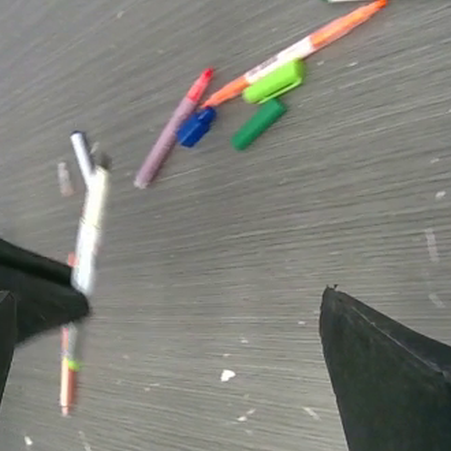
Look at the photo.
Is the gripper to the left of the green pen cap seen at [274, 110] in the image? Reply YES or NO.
YES
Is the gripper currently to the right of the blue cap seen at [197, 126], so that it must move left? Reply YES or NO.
NO
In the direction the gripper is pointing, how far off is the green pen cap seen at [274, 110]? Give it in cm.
18.6
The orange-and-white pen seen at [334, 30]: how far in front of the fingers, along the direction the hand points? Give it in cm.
20.1
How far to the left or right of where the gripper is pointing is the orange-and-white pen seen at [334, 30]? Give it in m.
right by 0.095
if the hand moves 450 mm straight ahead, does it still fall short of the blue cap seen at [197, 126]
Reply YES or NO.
NO
